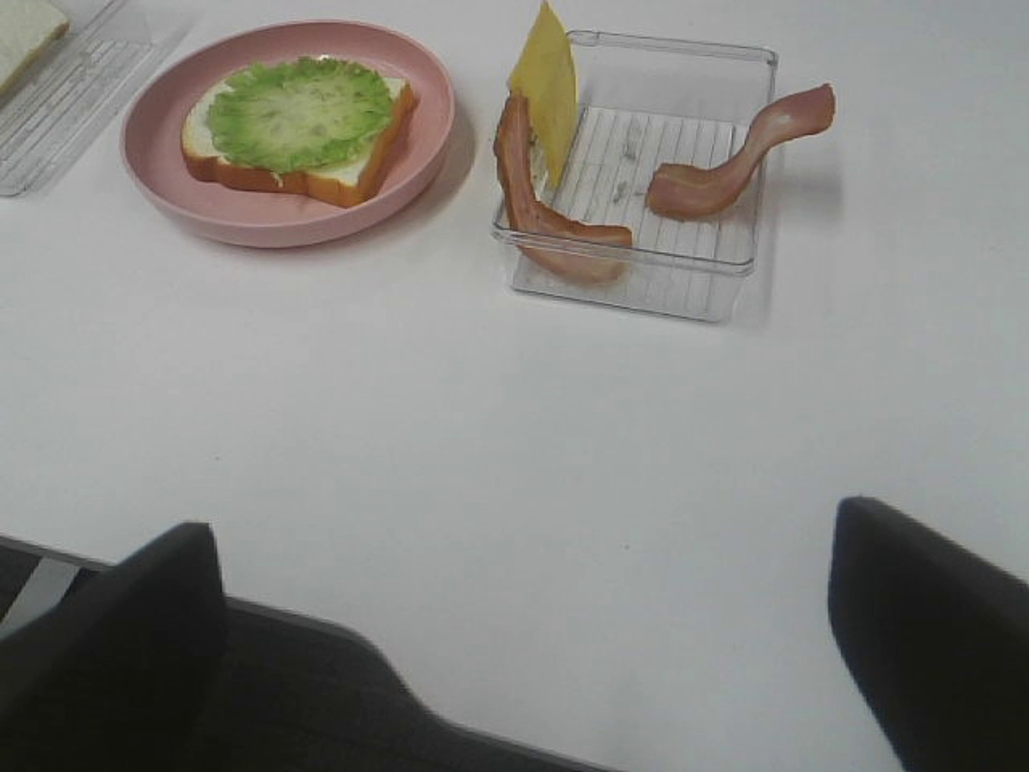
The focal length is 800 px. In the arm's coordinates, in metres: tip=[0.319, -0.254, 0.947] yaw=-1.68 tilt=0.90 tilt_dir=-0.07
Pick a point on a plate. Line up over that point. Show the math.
Plate: at (216, 213)
Going straight down, the gripper lands at: (531, 729)
Error right in the image ≈ -0.181 m
Error up in the image ≈ 0.283 m
Image right, in the arm's axes = (cos(yaw), sin(yaw)) = (cos(-1.68), sin(-1.68)) = (-0.109, -0.994)
Image up, in the arm's axes = (-sin(yaw), cos(yaw)) = (0.994, -0.109)
Move = error right * image right + error up * image up = -0.181 * (-0.109, -0.994) + 0.283 * (0.994, -0.109) = (0.301, 0.149) m
New position = tip + move = (0.319, -0.254) + (0.301, 0.149) = (0.620, -0.105) m
Distance to move = sqrt(0.301^2 + 0.149^2) = 0.336 m
Already lined up (within 0.02 m)? 0.336 >= 0.02, so no
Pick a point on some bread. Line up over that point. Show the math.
Bread: at (348, 184)
Going straight down, the gripper lands at: (531, 729)
Error right in the image ≈ -0.099 m
Error up in the image ≈ 0.286 m
Image right, in the arm's axes = (cos(yaw), sin(yaw)) = (cos(-1.68), sin(-1.68)) = (-0.109, -0.994)
Image up, in the arm's axes = (-sin(yaw), cos(yaw)) = (0.994, -0.109)
Move = error right * image right + error up * image up = -0.099 * (-0.109, -0.994) + 0.286 * (0.994, -0.109) = (0.295, 0.067) m
New position = tip + move = (0.319, -0.254) + (0.295, 0.067) = (0.614, -0.187) m
Distance to move = sqrt(0.295^2 + 0.067^2) = 0.303 m
Already lined up (within 0.02 m)? 0.303 >= 0.02, so no
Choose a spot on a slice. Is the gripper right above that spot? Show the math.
Slice: at (309, 127)
Going straight down, the gripper lands at: (531, 729)
Error right in the image ≈ -0.124 m
Error up in the image ≈ 0.326 m
Image right, in the arm's axes = (cos(yaw), sin(yaw)) = (cos(-1.68), sin(-1.68)) = (-0.109, -0.994)
Image up, in the arm's axes = (-sin(yaw), cos(yaw)) = (0.994, -0.109)
Move = error right * image right + error up * image up = -0.124 * (-0.109, -0.994) + 0.326 * (0.994, -0.109) = (0.338, 0.088) m
New position = tip + move = (0.319, -0.254) + (0.338, 0.088) = (0.657, -0.166) m
Distance to move = sqrt(0.338^2 + 0.088^2) = 0.349 m
Lined up (within 0.02 m)? 0.349 >= 0.02, so no
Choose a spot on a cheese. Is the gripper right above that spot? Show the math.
Cheese: at (544, 71)
Going straight down, the gripper lands at: (531, 729)
Error right in the image ≈ 0.014 m
Error up in the image ≈ 0.332 m
Image right, in the arm's axes = (cos(yaw), sin(yaw)) = (cos(-1.68), sin(-1.68)) = (-0.109, -0.994)
Image up, in the arm's axes = (-sin(yaw), cos(yaw)) = (0.994, -0.109)
Move = error right * image right + error up * image up = 0.014 * (-0.109, -0.994) + 0.332 * (0.994, -0.109) = (0.328, -0.050) m
New position = tip + move = (0.319, -0.254) + (0.328, -0.050) = (0.647, -0.304) m
Distance to move = sqrt(0.328^2 + (-0.050)^2) = 0.332 m
Lined up (within 0.02 m)? 0.332 >= 0.02, so no
